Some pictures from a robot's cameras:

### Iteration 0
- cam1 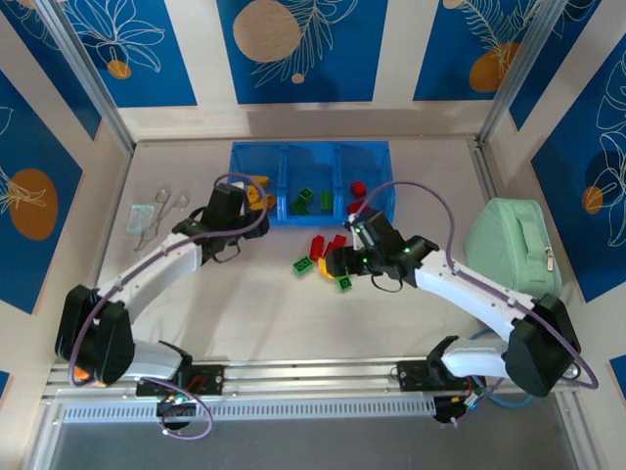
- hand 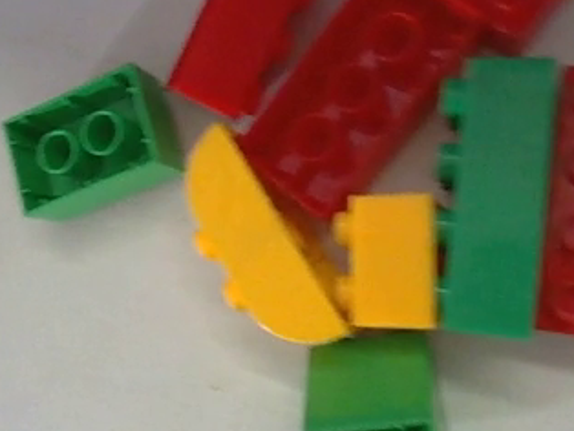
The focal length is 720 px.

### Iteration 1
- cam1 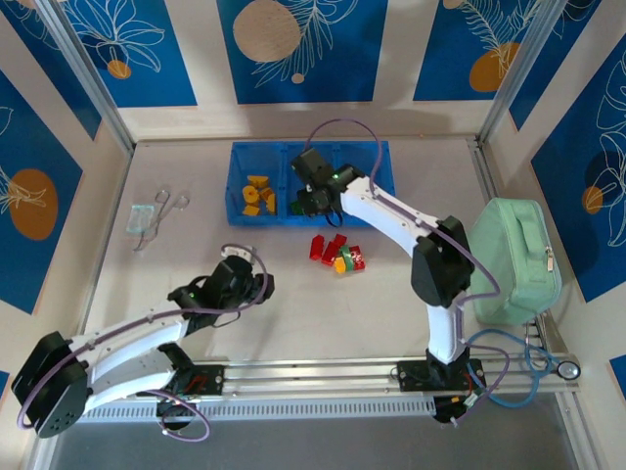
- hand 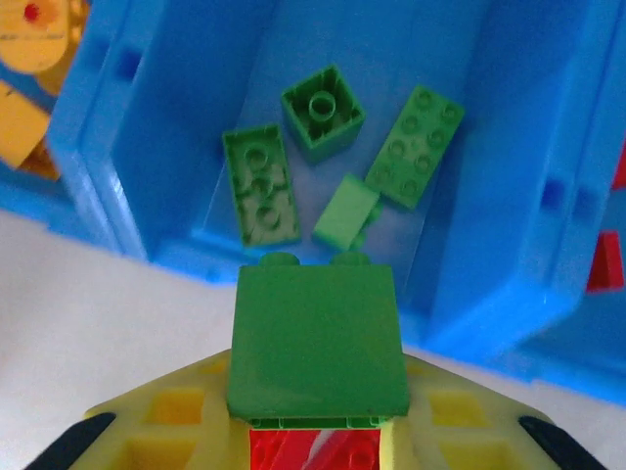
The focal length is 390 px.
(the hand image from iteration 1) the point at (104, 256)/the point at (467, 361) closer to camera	The point at (467, 361).
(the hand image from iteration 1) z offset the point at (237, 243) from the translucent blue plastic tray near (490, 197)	0.067 m.
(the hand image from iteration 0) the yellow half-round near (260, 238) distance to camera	0.182 m.
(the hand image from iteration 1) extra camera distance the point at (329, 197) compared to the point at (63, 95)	0.107 m.
